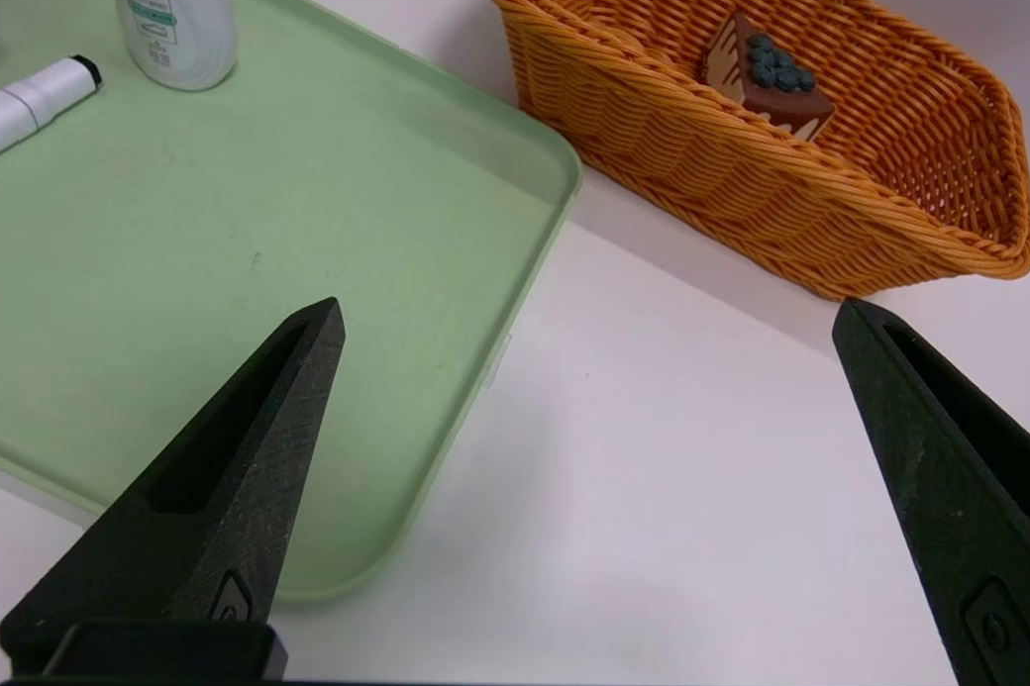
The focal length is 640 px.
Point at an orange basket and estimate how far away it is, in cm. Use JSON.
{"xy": [884, 206], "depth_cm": 28.0}
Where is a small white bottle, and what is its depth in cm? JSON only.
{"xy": [175, 16], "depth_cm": 26.9}
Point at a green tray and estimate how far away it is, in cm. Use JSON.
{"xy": [105, 263], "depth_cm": 24.7}
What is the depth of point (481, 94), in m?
0.350
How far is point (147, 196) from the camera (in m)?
0.267
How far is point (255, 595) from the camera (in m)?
0.081
